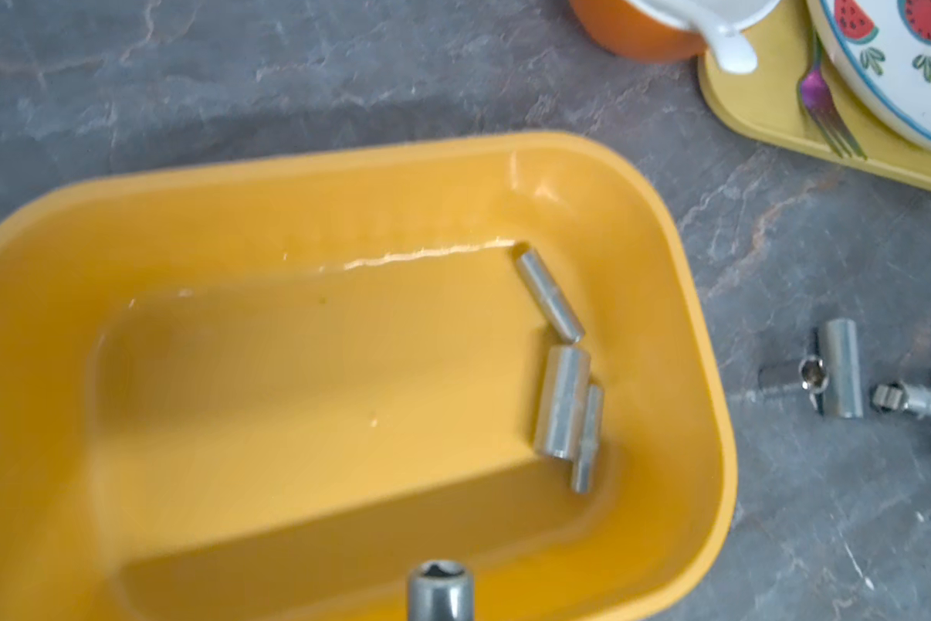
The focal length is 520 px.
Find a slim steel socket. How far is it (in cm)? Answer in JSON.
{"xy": [836, 335], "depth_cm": 27.0}
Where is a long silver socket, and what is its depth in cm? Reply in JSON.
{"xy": [547, 293], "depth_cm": 24.3}
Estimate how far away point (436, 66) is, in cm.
26.6
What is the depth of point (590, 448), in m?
0.230
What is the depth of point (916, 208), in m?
0.313
